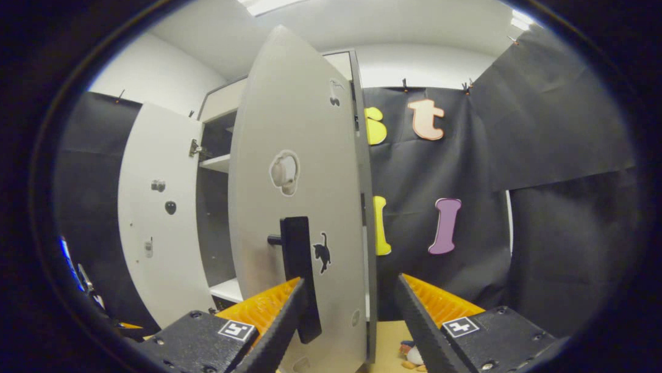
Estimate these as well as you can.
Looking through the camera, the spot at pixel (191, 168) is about 18.4 inches away.
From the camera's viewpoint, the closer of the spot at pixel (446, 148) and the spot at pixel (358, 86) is the spot at pixel (358, 86).
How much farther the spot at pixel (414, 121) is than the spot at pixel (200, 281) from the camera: 20.1 inches.
